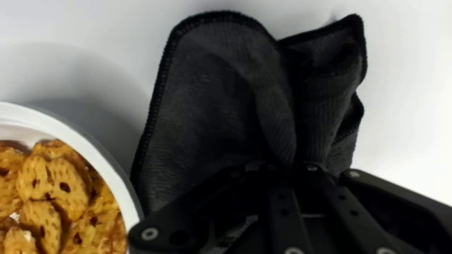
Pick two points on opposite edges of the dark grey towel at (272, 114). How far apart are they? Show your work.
Physical size: about 12.7 cm
Opposite edges: (149, 112), (361, 117)
Size in pixels = sqrt((361 - 149)^2 + (117 - 112)^2) = 212 px
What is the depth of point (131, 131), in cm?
18.9
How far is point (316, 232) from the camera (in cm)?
8.8
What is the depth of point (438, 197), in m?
0.19
